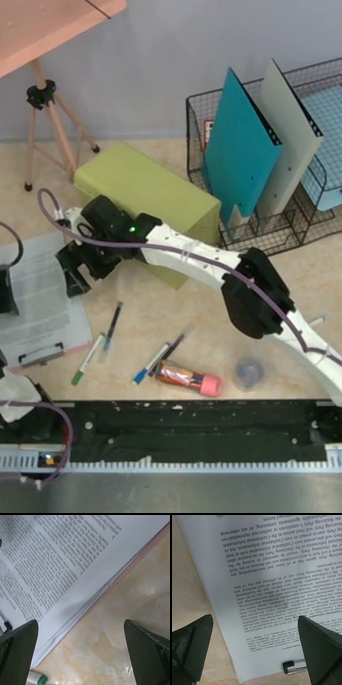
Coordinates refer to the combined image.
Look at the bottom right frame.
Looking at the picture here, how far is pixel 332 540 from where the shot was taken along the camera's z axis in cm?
13.5

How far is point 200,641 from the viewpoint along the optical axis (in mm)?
116

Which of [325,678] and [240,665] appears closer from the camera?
[325,678]

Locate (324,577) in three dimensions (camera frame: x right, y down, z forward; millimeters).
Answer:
(67, -22, 153)

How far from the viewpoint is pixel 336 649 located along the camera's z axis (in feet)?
0.257

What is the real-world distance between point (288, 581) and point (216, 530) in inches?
3.10

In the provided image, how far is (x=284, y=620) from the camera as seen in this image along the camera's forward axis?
0.576 feet

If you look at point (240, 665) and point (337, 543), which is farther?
point (240, 665)

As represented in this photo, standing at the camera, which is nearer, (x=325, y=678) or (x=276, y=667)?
(x=325, y=678)

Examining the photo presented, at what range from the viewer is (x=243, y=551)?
5.12 inches

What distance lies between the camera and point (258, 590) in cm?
15.2

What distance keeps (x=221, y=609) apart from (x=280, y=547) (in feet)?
0.278

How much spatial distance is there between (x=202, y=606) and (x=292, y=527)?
4.36 inches

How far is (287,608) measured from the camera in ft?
0.548

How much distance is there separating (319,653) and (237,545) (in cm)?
10.2

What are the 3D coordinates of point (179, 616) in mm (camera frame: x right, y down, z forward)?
(-81, 17, 157)

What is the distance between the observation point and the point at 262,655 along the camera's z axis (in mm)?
204
